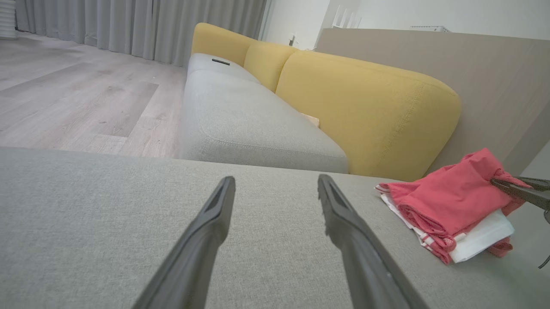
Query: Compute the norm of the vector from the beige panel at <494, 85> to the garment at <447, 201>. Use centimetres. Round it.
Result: Approximately 67 centimetres.
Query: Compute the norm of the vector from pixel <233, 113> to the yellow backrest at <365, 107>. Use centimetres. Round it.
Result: Approximately 50 centimetres.
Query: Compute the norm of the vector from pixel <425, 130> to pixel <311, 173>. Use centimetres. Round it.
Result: Approximately 52 centimetres.
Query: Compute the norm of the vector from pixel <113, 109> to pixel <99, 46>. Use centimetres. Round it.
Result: Approximately 231 centimetres.
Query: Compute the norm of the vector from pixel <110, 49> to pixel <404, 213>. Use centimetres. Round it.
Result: Approximately 379 centimetres.
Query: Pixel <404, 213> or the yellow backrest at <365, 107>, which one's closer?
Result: Pixel <404, 213>.
